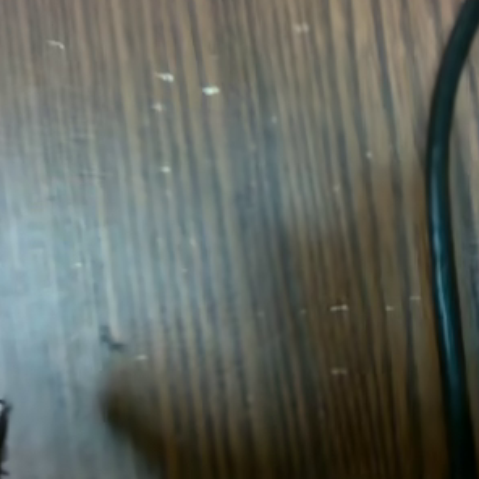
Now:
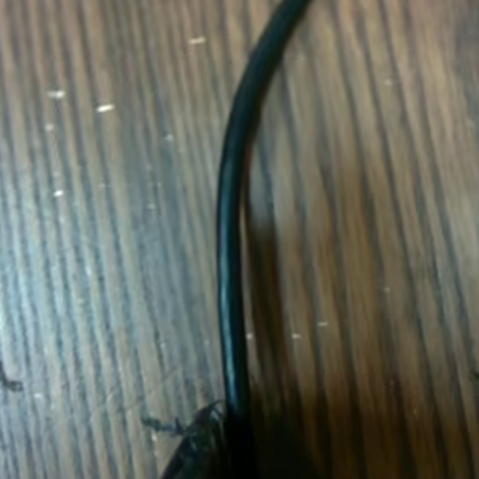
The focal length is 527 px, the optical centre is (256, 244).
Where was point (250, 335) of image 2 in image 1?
[344, 307]
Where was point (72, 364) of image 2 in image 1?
[174, 329]
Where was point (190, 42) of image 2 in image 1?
[294, 30]
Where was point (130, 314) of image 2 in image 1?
[231, 283]
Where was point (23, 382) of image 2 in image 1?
[128, 344]
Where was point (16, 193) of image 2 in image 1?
[126, 168]
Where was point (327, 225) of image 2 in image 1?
[422, 204]
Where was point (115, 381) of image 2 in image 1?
[215, 345]
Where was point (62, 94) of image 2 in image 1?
[171, 77]
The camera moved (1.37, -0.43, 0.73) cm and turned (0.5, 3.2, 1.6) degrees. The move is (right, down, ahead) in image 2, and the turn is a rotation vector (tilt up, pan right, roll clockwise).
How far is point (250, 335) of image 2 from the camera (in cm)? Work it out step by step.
Match in image 1: (344, 307)
Lens distortion: small
Corrected for the turn = (344, 307) rotated by (-0.5, -3.2, -1.6) degrees = (316, 309)
Disparity in x = 316 − 250 = 66 px
Pixels from centre = 316 − 256 = 60 px
Depth = (focal length × move right − pixels from centre × move ahead) ÷ disparity = (527 × 1.37 − 60 × 0.73) ÷ 66 = (721.99 − 43.8) ÷ 66 = 678.19 ÷ 66 = 10.3 cm
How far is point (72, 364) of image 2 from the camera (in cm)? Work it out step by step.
Match in image 1: (174, 329)
Lens distortion: small
Corrected for the turn = (174, 329) rotated by (-0.5, -3.2, -1.6) degrees = (146, 337)
Disparity in x = 146 − 72 = 74 px
Pixels from centre = 146 − 256 = -110 px
Depth = (focal length × move right − pixels from centre × move ahead) ÷ disparity = (527 × 1.37 − (-110) × 0.73) ÷ 74 = (721.99 − (-80.3)) ÷ 74 = 802.29 ÷ 74 = 10.8 cm
